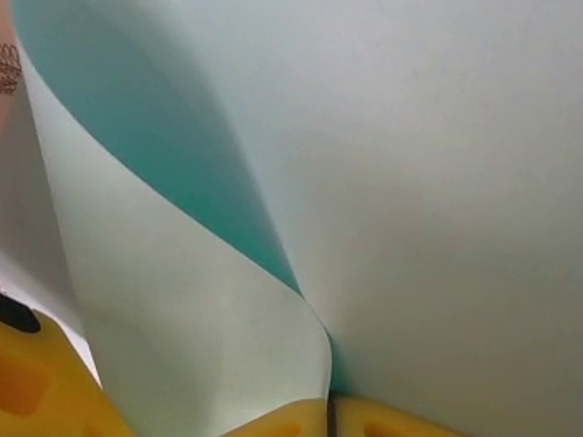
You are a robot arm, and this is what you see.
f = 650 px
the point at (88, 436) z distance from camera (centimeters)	9.7
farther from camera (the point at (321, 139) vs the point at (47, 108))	point at (47, 108)
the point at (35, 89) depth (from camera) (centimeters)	9.8
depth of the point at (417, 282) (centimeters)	7.6
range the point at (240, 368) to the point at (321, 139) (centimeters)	3.8
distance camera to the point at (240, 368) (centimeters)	9.5
